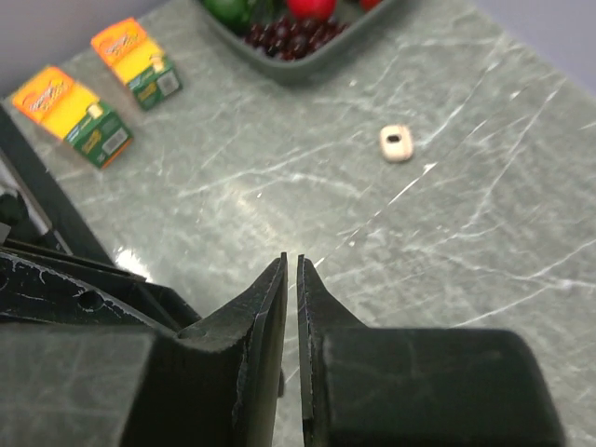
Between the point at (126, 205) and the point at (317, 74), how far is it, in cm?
34.5

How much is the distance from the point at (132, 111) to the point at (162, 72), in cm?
8.1

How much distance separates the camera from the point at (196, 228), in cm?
49.2

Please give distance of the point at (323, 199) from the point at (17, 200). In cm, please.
42.2

